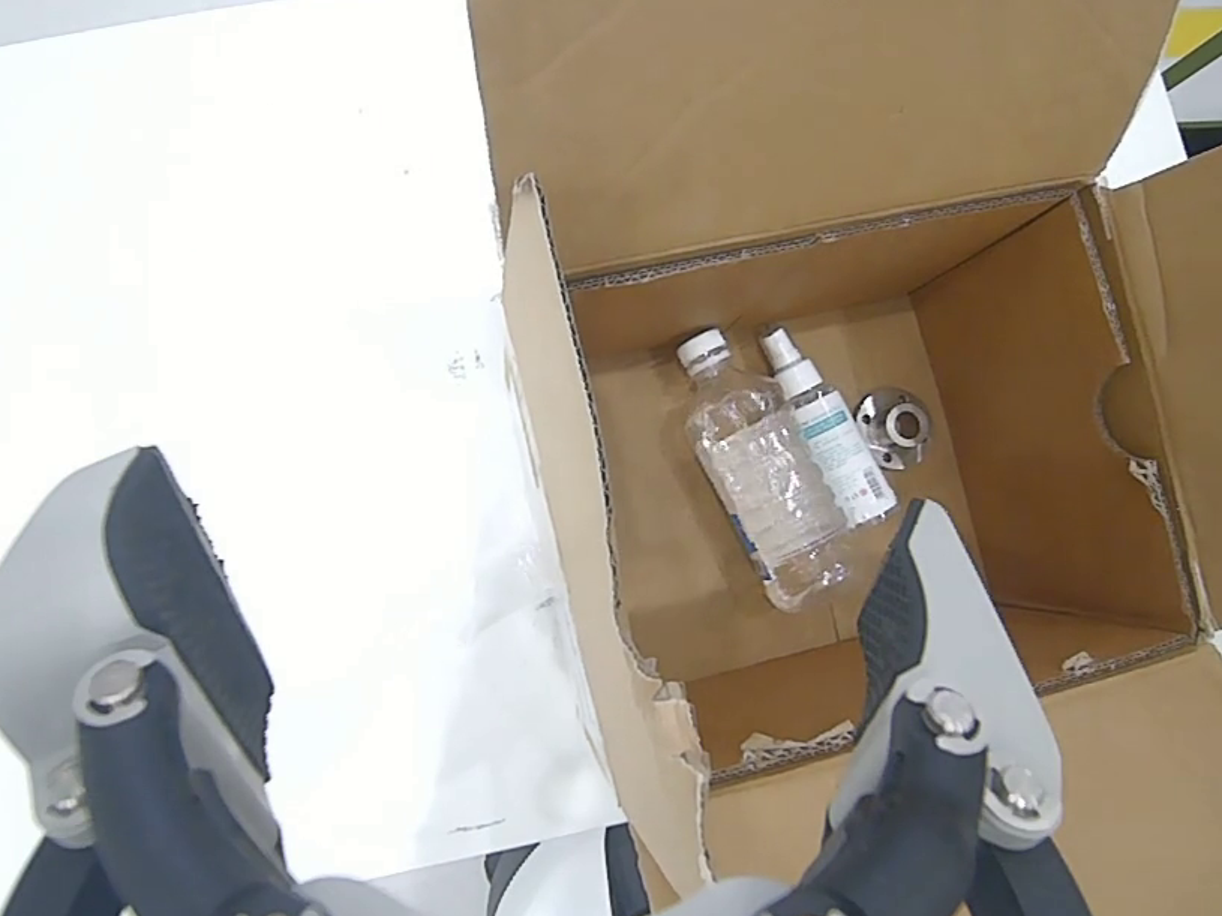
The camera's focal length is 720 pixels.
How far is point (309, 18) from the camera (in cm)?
49.3
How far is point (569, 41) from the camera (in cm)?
25.1
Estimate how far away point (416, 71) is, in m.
0.50
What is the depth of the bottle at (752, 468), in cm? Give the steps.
Physical size ≈ 6.4 cm
Edges: (714, 488), (804, 441)
Size in the image = √((804 - 714)² + (488 - 441)²) = 102 px
Depth = focal length × physical size / size in the image = 720 × 6.4 / 102 = 45.2 cm
